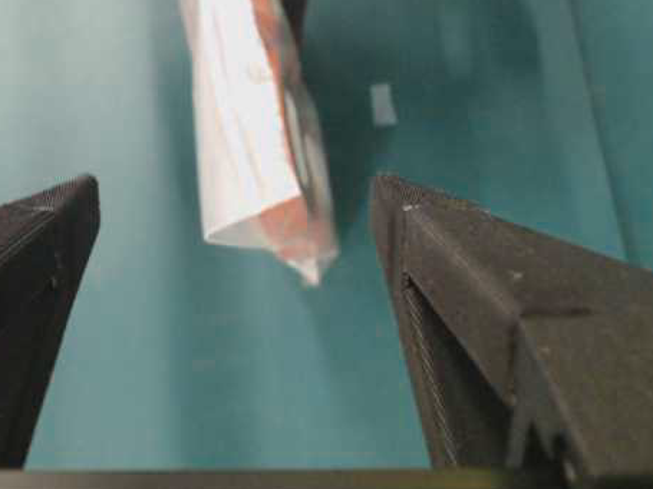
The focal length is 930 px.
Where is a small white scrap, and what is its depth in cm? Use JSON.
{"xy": [382, 106], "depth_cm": 39.3}
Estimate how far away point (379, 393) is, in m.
0.365
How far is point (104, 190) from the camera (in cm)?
40.4
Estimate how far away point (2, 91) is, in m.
0.425
